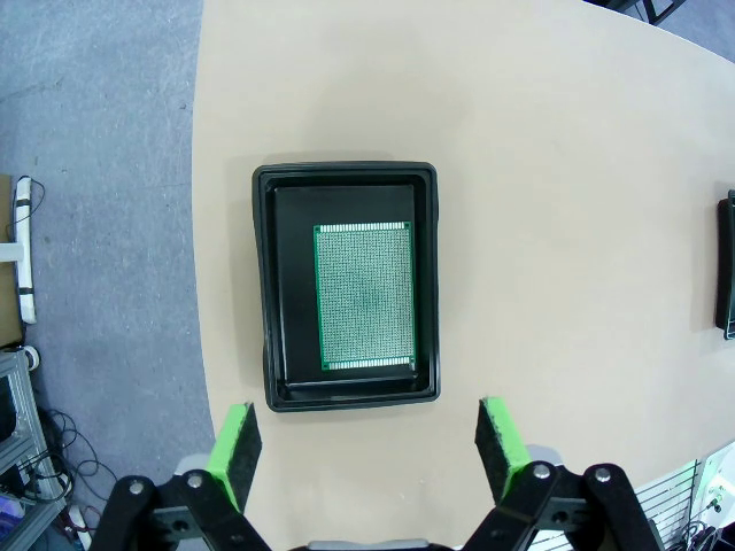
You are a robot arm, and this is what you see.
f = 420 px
| deeper object, the spot at (48, 191) vs the spot at (618, 231) | the spot at (48, 191) |
| depth gap the spot at (30, 428) vs the spot at (426, 356) | 647 mm |
| farther target (the spot at (245, 207), the spot at (90, 33)) | the spot at (90, 33) |
| estimated depth of the spot at (74, 347) | 1115 mm |
| the spot at (74, 347) / the spot at (48, 191) distance | 525 mm |
